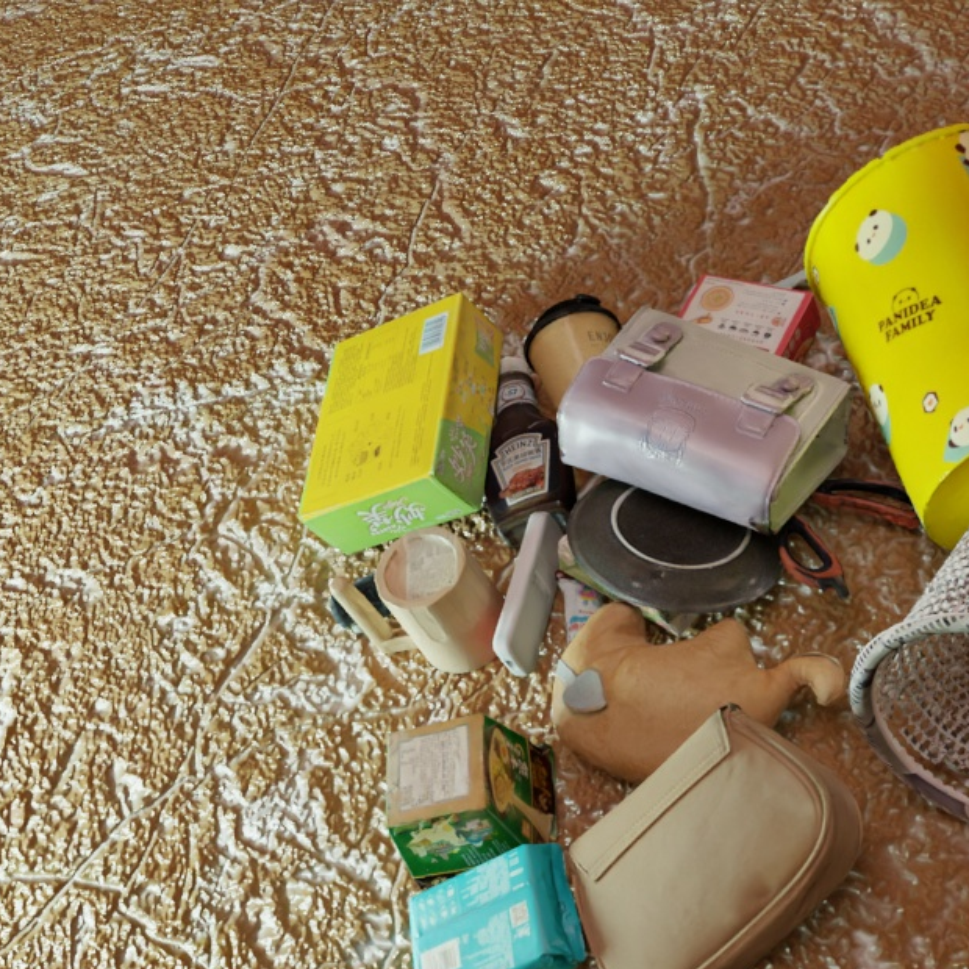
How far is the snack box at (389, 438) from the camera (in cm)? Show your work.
Opposite edges: (419, 308), (387, 541)
True size: about 21.3 cm
Size in the image = sqrt((419 - 387)^2 + (541 - 308)^2) = 235 px
Focal length: about 1430 px
Distance from the camera = focal length * true size / size in the image = 1430 * 21.3 / 235 = 129.6 cm
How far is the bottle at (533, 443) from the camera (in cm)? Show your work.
Opposite edges: (503, 359), (562, 529)
True size: about 16.1 cm
Size in the image = sqrt((562 - 503)^2 + (529 - 359)^2) = 180 px
Distance from the camera = focal length * true size / size in the image = 1430 * 16.1 / 180 = 127.9 cm
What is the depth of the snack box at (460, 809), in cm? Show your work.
Opposite edges: (386, 798), (555, 798)
True size: about 12.7 cm
Size in the image = 555 - 386 = 169 px
Distance from the camera = focal length * true size / size in the image = 1430 * 12.7 / 169 = 107.5 cm
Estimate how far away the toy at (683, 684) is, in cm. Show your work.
Opposite edges: (558, 665), (843, 700)
True size: about 21.5 cm
Size in the image = sqrt((843 - 558)^2 + (700 - 665)^2) = 287 px
Distance from the camera = focal length * true size / size in the image = 1430 * 21.5 / 287 = 107.1 cm
